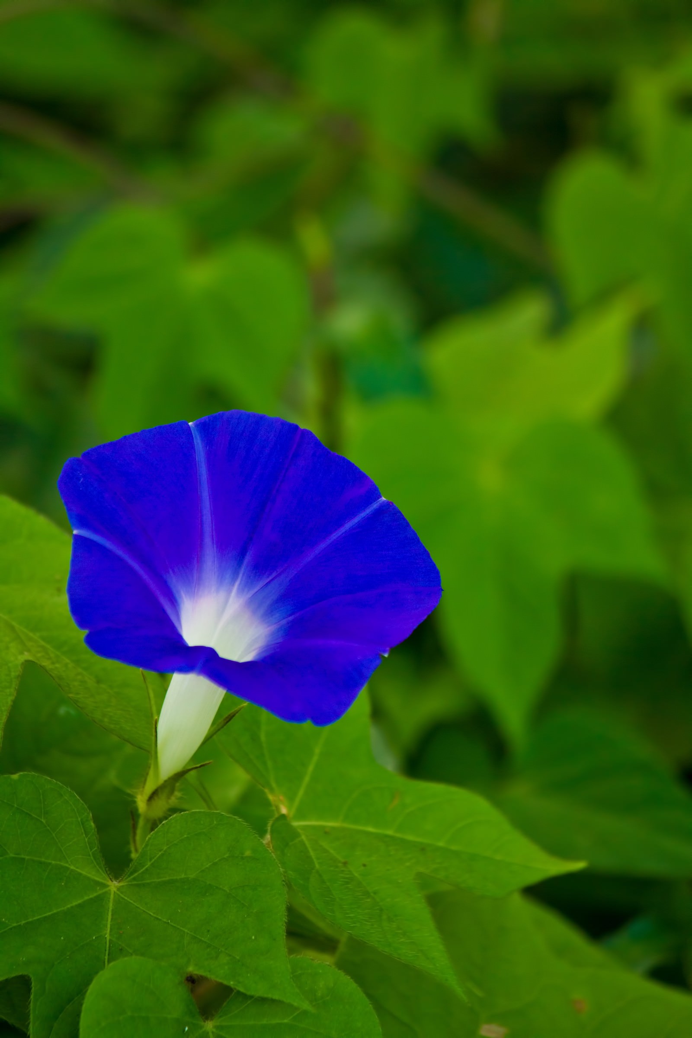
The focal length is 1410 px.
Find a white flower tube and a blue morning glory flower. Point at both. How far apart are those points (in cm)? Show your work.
White flower tube: pixel (185, 719), depth ≈ 20.4 cm
Blue morning glory flower: pixel (238, 570), depth ≈ 20.9 cm
Difference across the image ≈ 2.3 cm
Depth difference = 20.9 - 20.4 = 0.5 cm
Distance = sqrt(difference across the image^2 + depth difference^2) = sqrt(2.3^2 + 0.5^2) = 2.4 cm
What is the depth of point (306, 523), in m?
0.208
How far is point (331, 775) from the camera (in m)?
0.232
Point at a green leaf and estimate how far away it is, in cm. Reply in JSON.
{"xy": [376, 833], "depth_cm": 22.8}
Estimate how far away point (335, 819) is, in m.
0.229
